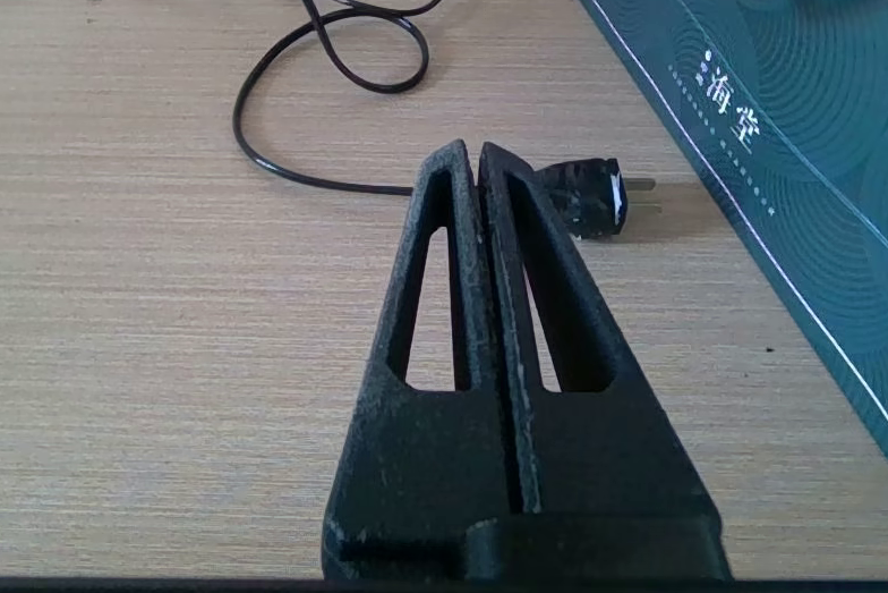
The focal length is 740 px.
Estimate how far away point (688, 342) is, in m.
0.26
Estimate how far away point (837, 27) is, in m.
0.22
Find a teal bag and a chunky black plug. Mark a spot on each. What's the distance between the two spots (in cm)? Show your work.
Teal bag: pixel (874, 121), depth ≈ 21.0 cm
Chunky black plug: pixel (585, 195), depth ≈ 28.5 cm
Difference across the image ≈ 7.0 cm
Depth difference = 28.5 − 21.0 = 7.5 cm
Straight-line distance = √(difference across the image² + depth difference²) = √(7.0² + 7.5²) = 10.3 cm
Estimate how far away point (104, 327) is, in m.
0.27
